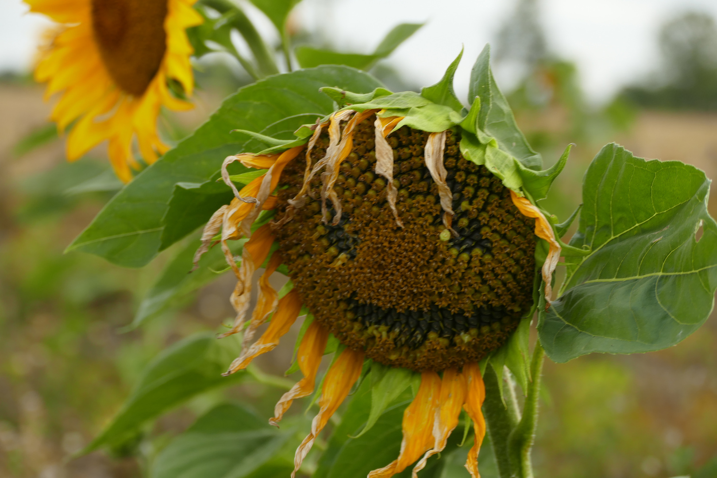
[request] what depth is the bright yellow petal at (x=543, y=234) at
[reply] 15.9 inches
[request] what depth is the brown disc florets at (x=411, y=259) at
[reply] 17.2 inches
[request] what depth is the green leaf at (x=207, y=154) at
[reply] 18.8 inches
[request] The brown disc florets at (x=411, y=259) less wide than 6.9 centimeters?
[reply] no
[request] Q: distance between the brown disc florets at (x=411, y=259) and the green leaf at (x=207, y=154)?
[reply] 5.3 inches
